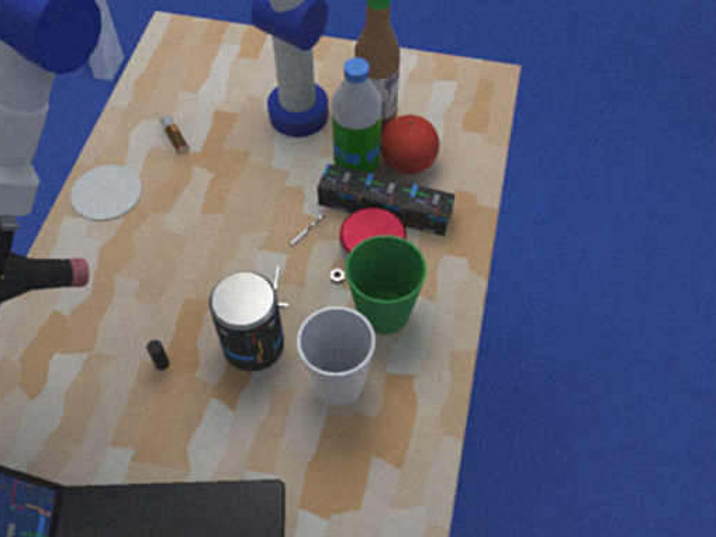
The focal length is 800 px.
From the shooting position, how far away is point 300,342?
0.850m

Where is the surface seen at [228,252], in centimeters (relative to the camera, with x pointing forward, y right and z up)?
(103.8, -16.7, 2.1)

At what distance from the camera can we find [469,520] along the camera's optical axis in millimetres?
1644

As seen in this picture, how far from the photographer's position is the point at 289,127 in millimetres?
1125

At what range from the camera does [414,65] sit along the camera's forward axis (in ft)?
4.019

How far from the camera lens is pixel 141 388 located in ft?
3.063

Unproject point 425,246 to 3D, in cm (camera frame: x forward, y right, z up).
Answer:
(104.2, 8.8, 2.8)

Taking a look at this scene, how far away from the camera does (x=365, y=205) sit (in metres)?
1.049

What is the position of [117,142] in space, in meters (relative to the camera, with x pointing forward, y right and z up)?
(1.141, -0.339, 0.178)

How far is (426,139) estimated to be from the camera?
1055 millimetres

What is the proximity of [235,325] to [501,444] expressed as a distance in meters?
1.034

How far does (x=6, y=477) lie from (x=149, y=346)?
0.657 ft

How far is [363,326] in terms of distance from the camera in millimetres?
870

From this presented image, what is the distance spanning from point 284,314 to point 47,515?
0.344 metres

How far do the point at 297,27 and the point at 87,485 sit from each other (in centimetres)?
57.9

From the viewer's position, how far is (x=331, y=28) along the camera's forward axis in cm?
245.8
